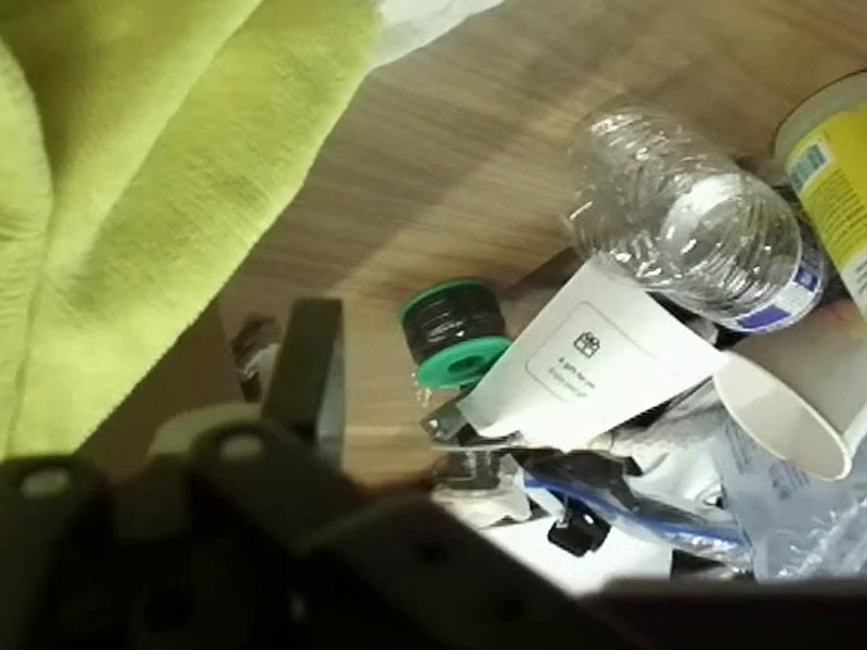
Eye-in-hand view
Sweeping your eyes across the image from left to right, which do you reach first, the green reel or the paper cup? the green reel
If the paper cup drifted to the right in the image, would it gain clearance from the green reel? yes
